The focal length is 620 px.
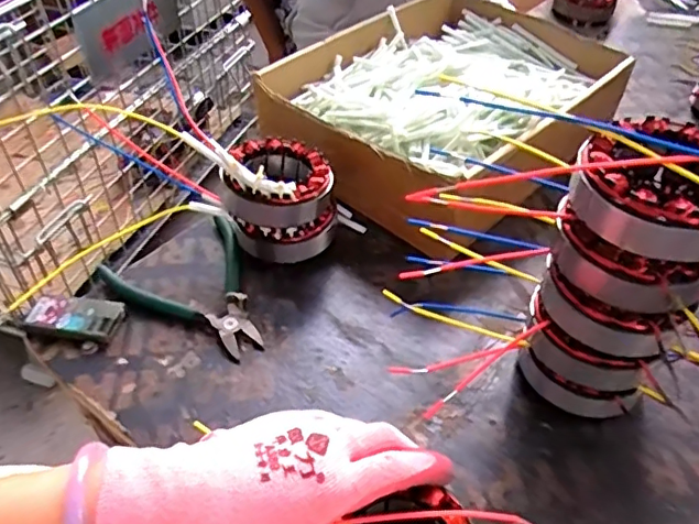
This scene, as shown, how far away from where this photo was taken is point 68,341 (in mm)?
460

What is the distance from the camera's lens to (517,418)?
423mm

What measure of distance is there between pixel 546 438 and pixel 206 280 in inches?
11.23

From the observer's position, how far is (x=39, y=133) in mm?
1334

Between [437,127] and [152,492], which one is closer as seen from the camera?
[152,492]

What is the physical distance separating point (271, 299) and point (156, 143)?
814 millimetres

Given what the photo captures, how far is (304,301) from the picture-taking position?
19.93 inches

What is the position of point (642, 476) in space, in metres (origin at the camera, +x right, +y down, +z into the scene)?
(0.186, 0.136, 0.392)

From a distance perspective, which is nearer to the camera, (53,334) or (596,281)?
(596,281)

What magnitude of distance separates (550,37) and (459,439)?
477 mm

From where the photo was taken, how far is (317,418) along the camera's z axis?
34.5cm

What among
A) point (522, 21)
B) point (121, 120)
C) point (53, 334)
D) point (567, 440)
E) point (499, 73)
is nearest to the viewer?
point (567, 440)

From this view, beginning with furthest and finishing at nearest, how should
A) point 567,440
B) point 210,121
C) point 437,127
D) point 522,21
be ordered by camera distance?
point 210,121 → point 522,21 → point 437,127 → point 567,440

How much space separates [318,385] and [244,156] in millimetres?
190

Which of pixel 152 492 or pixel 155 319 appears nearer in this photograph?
pixel 152 492

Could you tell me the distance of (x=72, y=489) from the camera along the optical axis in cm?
28.8

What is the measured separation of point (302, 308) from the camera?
19.51 inches

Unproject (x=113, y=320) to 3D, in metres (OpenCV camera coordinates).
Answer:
(-0.178, 0.044, 0.467)

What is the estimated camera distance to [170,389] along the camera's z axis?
0.435m

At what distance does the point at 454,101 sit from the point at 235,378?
11.89 inches

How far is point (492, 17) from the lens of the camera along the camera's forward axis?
27.74 inches

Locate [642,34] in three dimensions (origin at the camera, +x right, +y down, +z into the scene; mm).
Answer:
(407, -316, 848)

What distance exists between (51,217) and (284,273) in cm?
61.1
